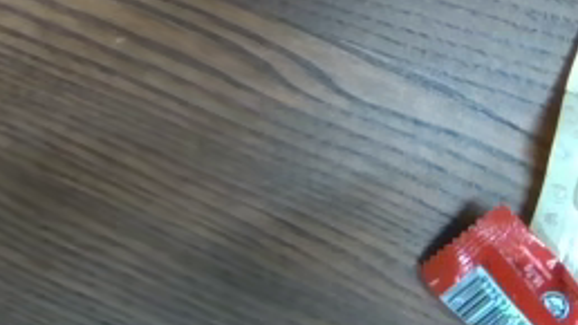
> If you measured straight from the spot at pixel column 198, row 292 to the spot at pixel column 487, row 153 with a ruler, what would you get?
about 9.8 centimeters
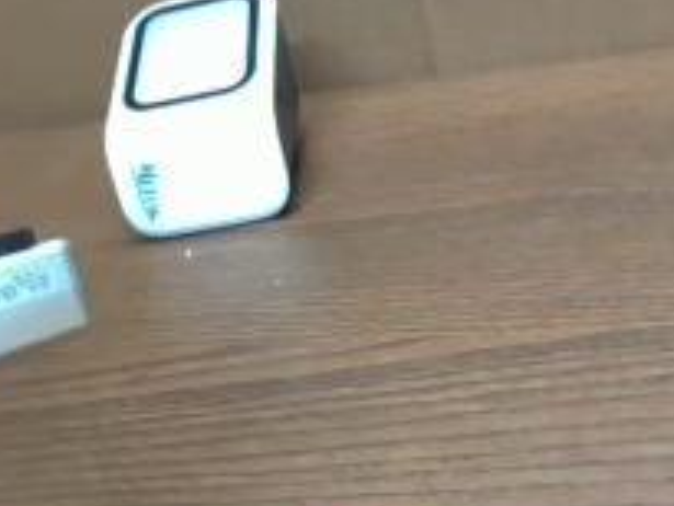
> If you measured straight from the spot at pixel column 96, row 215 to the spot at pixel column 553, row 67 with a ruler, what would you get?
about 27.4 centimeters
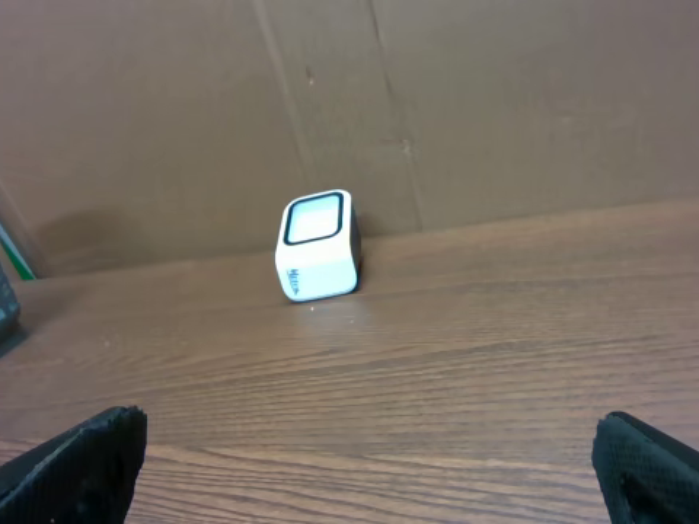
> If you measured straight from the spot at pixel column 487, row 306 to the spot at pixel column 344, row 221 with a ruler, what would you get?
about 19.3 centimeters
